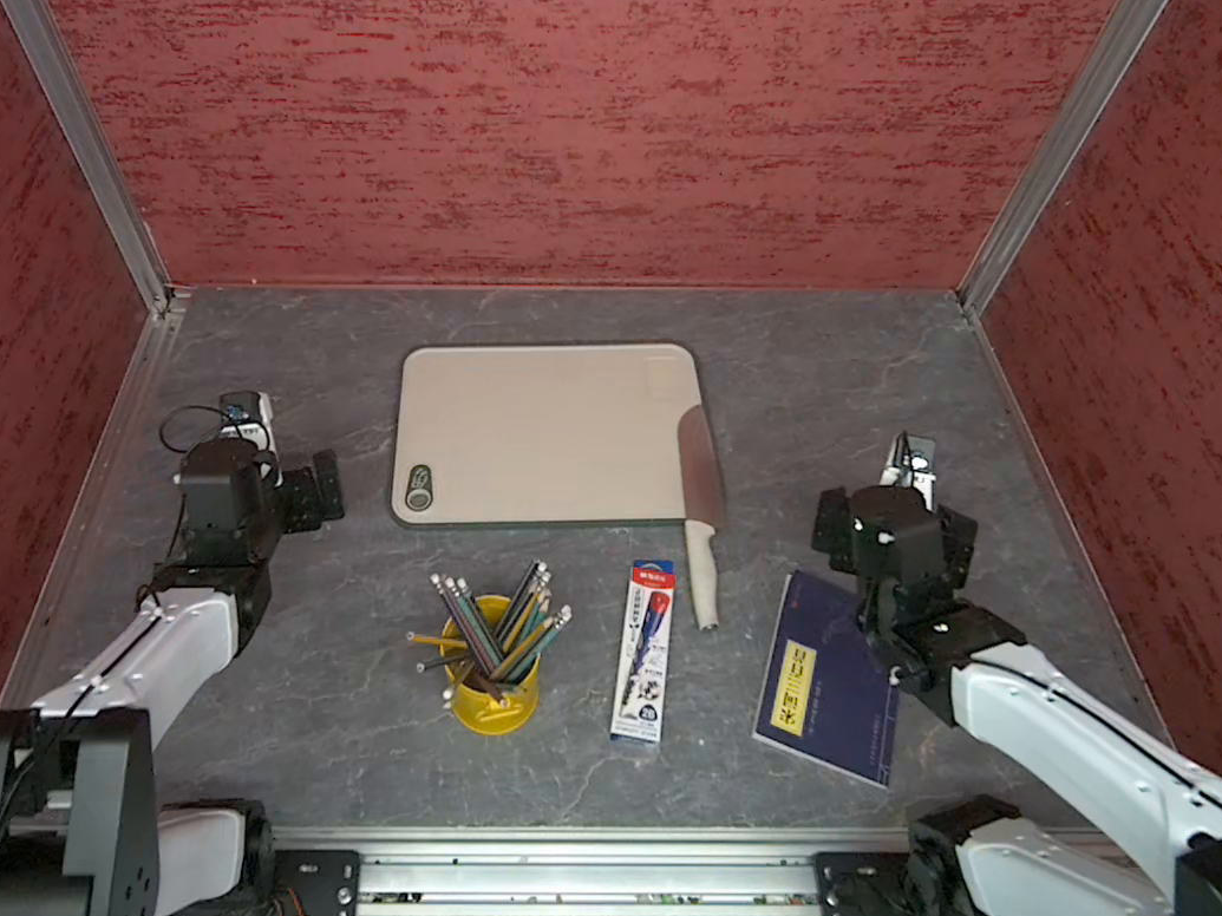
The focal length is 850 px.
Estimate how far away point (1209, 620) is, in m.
0.85
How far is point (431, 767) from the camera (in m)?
0.83
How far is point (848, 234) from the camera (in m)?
1.19
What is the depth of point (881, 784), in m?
0.82
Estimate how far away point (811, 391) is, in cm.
112.8
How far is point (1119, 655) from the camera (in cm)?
95.7
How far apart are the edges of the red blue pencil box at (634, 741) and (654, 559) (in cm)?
19.1
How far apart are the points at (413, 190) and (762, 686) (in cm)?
73.3
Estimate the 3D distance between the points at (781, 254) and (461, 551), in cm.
63.1
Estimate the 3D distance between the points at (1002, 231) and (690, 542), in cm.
63.1
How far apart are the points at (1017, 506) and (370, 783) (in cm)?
79.8
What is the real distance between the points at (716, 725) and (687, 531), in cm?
21.0
